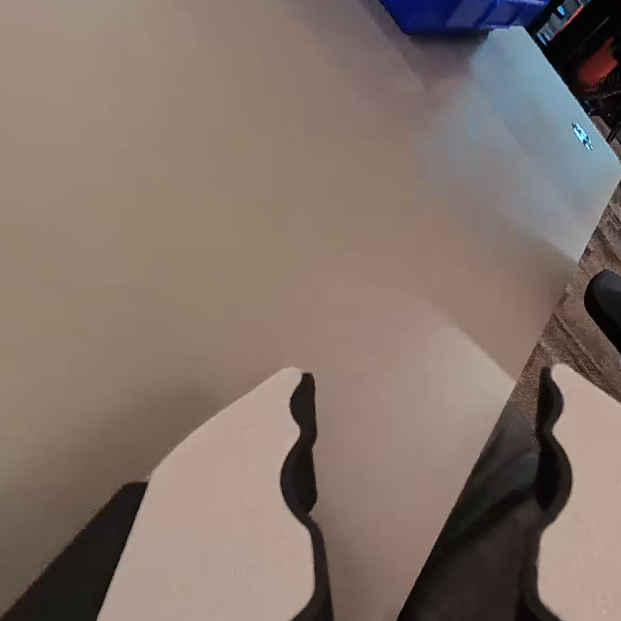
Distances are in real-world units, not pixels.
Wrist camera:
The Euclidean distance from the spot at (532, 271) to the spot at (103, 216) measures 25.7 cm.
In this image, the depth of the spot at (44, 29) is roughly 23.0 cm.
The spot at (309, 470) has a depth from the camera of 10.3 cm.
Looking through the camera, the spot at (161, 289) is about 19.2 cm away.
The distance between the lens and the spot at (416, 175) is 33.0 cm.
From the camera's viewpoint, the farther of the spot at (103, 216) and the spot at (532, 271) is the spot at (532, 271).
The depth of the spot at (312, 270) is 23.6 cm.
